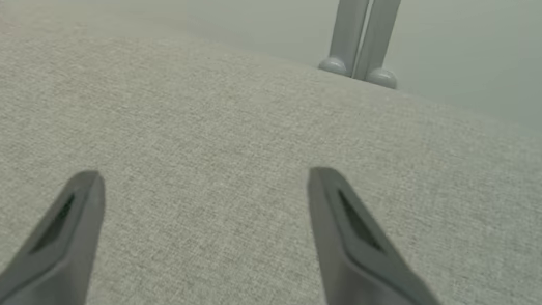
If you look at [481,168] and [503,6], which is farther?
[503,6]

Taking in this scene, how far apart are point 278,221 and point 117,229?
0.072m

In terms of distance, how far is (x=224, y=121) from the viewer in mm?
301

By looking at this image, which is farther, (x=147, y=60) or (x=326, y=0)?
(x=326, y=0)

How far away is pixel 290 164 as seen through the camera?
27.5 cm

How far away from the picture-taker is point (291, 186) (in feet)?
0.851

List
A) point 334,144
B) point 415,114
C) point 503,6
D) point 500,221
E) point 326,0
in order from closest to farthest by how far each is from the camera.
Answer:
1. point 500,221
2. point 334,144
3. point 415,114
4. point 503,6
5. point 326,0

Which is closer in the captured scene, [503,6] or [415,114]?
[415,114]

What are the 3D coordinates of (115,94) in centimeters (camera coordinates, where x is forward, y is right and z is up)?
(31.3, -9.8, 3.6)

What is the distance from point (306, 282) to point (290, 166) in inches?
3.06

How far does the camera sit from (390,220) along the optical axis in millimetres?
248

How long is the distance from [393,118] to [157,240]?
0.614ft

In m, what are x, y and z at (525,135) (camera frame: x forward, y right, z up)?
(0.351, 0.158, 0.011)

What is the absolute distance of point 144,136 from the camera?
278mm

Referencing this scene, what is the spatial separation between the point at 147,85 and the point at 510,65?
1.605 feet

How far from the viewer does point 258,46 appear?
29.67 inches

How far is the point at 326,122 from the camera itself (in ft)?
1.049

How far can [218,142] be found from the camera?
11.12 inches

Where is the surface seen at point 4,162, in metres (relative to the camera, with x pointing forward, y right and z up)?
(0.244, -0.136, -0.005)

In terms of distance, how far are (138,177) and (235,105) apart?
9.6 centimetres

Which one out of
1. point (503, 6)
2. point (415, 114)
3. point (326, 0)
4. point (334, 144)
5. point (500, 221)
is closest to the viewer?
point (500, 221)

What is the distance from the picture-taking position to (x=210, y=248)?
217 mm
